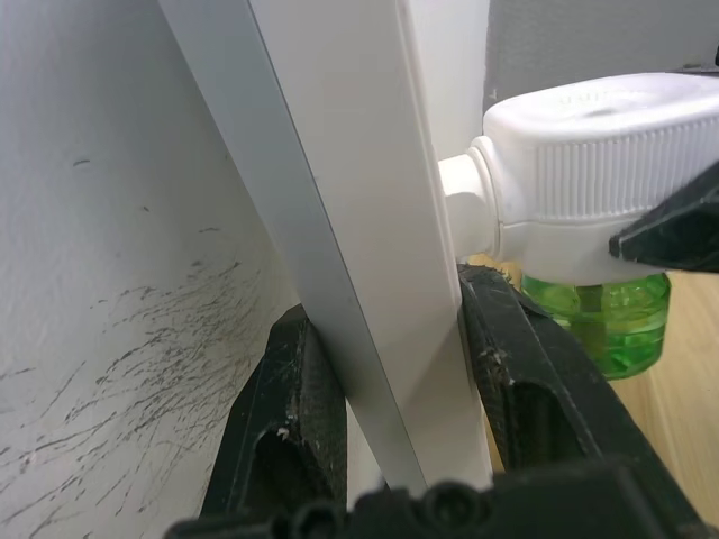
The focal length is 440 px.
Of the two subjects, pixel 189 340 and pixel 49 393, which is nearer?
pixel 49 393

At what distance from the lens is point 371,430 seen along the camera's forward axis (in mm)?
96

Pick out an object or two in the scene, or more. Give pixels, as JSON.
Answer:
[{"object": "green liquid bottle", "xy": [611, 321]}]

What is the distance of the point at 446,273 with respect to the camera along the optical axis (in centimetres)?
7.5

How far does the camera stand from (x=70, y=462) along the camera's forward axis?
0.080 m

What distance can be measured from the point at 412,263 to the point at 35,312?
61 mm

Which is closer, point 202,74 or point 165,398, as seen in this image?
point 202,74

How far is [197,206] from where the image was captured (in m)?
0.095

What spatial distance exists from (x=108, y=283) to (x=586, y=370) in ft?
0.267

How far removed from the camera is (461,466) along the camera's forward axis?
101 mm

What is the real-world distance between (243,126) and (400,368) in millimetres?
49

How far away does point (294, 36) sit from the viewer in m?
0.056

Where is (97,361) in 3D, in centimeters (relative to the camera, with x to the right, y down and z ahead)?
(-4.9, 1.7, 8.2)

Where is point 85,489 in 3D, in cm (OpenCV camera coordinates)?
(-5.3, 4.2, 8.4)

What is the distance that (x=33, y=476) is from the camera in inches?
2.91

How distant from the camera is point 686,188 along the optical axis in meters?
0.086

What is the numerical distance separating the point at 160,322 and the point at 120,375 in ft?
0.041
